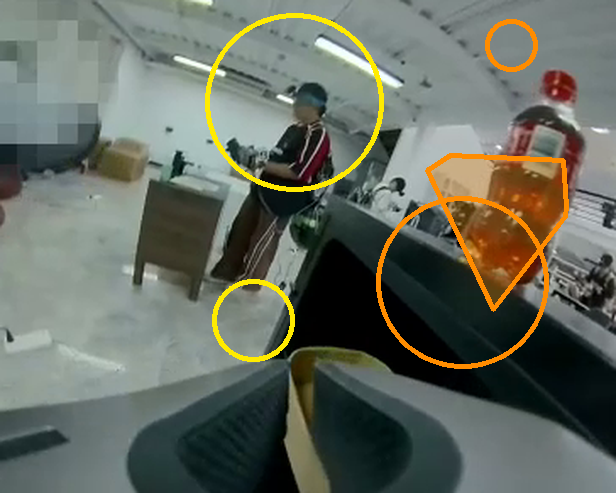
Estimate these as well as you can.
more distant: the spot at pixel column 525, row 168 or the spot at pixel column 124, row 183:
the spot at pixel column 124, row 183
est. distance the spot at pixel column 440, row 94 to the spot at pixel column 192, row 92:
4.73m
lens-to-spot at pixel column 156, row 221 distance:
1.40m
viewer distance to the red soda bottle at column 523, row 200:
0.15m
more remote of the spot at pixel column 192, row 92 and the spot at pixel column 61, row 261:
the spot at pixel column 192, row 92
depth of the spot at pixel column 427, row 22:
1.75m
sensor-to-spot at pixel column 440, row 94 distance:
3.04m
